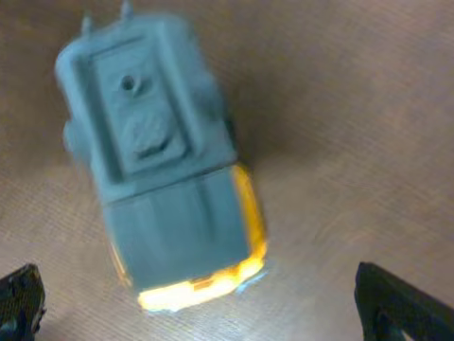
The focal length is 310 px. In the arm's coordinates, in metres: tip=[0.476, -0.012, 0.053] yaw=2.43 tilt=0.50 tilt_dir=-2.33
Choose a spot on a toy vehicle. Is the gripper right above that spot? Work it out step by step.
Toy vehicle: at (147, 132)
Spot straight below the gripper: (190, 282)
Offset right in the image ≈ -0.013 m
Offset up in the image ≈ 0.046 m
Image right, in the arm's axes = (cos(yaw), sin(yaw)) = (cos(2.43), sin(2.43)) = (-0.757, 0.653)
Image up, in the arm's axes = (-sin(yaw), cos(yaw)) = (-0.653, -0.757)
Move = offset right × image right + offset up × image up = -0.013 × (-0.757, 0.653) + 0.046 × (-0.653, -0.757) = (-0.020, -0.043) m
New position = tip + move = (0.476, -0.012) + (-0.020, -0.043) = (0.456, -0.055) m
Length of the move = √((-0.020)² + (-0.043)²) = 0.047 m
Lined up (within 0.02 m)? 0.047 ≥ 0.02, so no
